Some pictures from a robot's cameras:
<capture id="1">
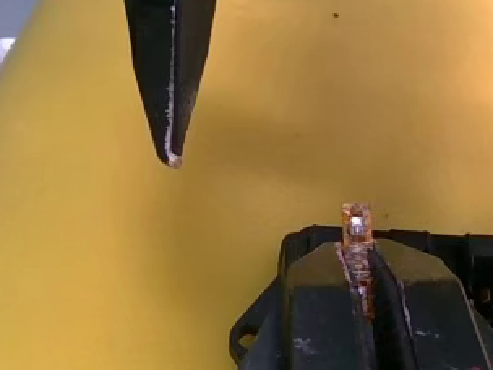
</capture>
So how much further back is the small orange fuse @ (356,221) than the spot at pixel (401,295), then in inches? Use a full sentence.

The depth of the small orange fuse @ (356,221) minus the depth of the spot at pixel (401,295) comes out to 1.4 in.

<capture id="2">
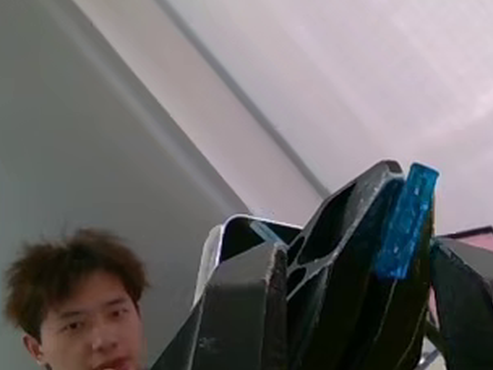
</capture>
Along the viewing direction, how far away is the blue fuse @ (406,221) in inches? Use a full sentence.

By my estimate, the blue fuse @ (406,221) is 3.7 in from the camera.

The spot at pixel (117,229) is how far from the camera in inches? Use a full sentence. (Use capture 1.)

The estimated depth of the spot at pixel (117,229) from the camera is 6.4 in.

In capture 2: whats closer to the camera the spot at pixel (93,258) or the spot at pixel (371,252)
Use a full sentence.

Out of the spot at pixel (93,258) and the spot at pixel (371,252), closest to the camera is the spot at pixel (371,252).

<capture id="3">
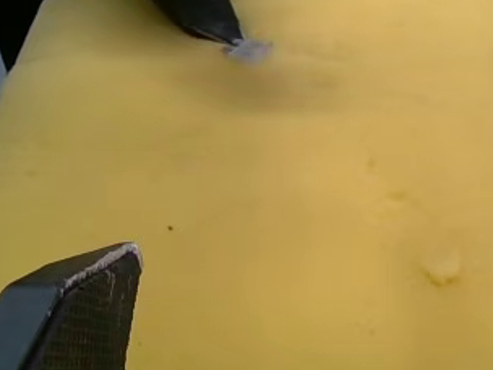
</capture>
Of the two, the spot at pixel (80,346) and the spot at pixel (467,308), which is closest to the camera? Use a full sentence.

Between the spot at pixel (80,346) and the spot at pixel (467,308), the one that comes first in depth is the spot at pixel (80,346).

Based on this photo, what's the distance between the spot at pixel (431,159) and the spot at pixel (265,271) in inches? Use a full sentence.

The spot at pixel (431,159) and the spot at pixel (265,271) sit about 3.3 in from each other.

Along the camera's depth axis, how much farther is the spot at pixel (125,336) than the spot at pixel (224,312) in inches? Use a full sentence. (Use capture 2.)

The front-to-back separation from the spot at pixel (224,312) back to the spot at pixel (125,336) is 33.2 in.

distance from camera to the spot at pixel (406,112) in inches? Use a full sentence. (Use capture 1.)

The spot at pixel (406,112) is at a depth of 7.2 in.

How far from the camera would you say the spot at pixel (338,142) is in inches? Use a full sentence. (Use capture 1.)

The spot at pixel (338,142) sits 7.0 in from the camera.

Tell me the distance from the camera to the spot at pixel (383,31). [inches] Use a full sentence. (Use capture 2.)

Seen from the camera, the spot at pixel (383,31) lies at a depth of 41.9 in.

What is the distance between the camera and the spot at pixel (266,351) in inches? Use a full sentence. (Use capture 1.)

The depth of the spot at pixel (266,351) is 2.8 in.

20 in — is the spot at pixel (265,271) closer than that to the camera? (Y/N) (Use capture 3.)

Y

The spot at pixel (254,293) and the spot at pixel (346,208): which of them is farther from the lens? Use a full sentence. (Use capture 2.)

When the spot at pixel (254,293) and the spot at pixel (346,208) are compared by camera distance, the farther is the spot at pixel (346,208).

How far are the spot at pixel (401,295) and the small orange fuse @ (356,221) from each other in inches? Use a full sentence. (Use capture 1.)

Measured in 3D, the distance from the spot at pixel (401,295) to the small orange fuse @ (356,221) is 1.4 in.

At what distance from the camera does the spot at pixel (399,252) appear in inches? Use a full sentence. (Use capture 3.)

The spot at pixel (399,252) has a depth from the camera of 8.7 in.

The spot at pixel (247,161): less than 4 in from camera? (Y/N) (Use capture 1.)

N

